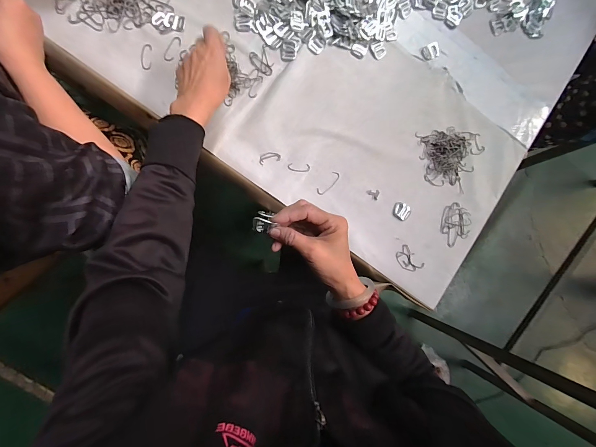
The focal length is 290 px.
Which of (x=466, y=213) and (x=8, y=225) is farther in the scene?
(x=466, y=213)

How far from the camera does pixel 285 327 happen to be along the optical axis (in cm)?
32.7

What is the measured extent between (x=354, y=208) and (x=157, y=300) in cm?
33.8

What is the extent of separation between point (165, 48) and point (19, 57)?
192mm

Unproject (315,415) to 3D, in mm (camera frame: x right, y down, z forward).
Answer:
(14, 159, 241)

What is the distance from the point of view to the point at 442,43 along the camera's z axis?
1.812ft

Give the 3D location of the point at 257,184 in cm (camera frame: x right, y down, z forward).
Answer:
(-6.7, -6.5, 48.3)

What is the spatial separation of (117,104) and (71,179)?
0.919 ft

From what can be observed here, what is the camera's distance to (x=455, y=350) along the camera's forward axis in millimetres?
1356

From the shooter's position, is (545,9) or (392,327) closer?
(392,327)

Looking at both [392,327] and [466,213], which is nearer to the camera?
[392,327]

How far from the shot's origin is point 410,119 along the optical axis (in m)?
0.530

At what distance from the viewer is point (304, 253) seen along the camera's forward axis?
0.321 meters

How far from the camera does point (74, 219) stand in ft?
0.859

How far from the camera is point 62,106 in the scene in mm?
376

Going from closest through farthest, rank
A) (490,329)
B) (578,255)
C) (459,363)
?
1. (578,255)
2. (490,329)
3. (459,363)

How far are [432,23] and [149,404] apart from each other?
2.305ft

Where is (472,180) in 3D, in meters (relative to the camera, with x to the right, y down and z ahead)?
(0.325, -0.080, 0.540)

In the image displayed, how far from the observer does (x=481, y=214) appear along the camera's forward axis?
53.3cm

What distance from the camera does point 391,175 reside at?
524 millimetres

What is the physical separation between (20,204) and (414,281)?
0.525 meters

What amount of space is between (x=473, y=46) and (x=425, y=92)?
13.8 cm

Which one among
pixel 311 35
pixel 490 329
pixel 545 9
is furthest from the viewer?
pixel 490 329
